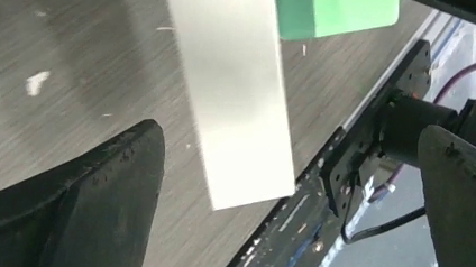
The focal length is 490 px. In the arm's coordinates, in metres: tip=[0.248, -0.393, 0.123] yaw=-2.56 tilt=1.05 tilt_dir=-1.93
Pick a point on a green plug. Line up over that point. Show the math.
Green plug: pixel (331, 1)
Going straight down, the gripper lands at: (258, 120)
Offset right in the picture ≈ 0.030 m
Offset up in the picture ≈ 0.034 m
Picture right, in the arm's axes = (cos(yaw), sin(yaw)) = (cos(-2.56), sin(-2.56)) = (-0.836, -0.549)
Picture up, in the arm's axes = (-sin(yaw), cos(yaw)) = (0.549, -0.836)
Move = offset right · picture right + offset up · picture up = 0.030 · (-0.836, -0.549) + 0.034 · (0.549, -0.836) = (-0.006, -0.045) m
Target = tip + move = (0.248, -0.393) + (-0.006, -0.045) = (0.242, -0.438) m
Length of the move = √((-0.006)² + (-0.045)²) = 0.045 m
Lined up before moving (within 0.02 m)? 0.045 ≥ 0.02, so no
